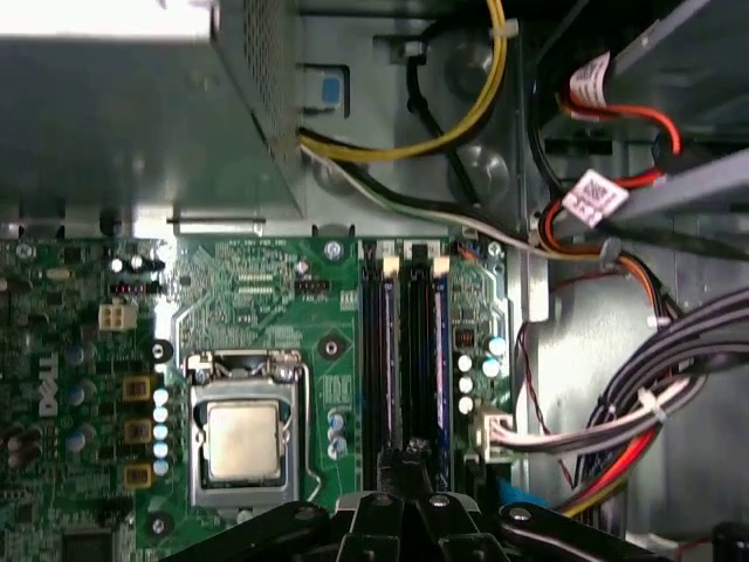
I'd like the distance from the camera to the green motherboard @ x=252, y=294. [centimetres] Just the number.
20.4
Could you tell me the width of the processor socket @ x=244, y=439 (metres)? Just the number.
0.031
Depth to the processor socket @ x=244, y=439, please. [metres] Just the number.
0.196
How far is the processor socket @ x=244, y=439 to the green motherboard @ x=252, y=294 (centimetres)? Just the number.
6.2
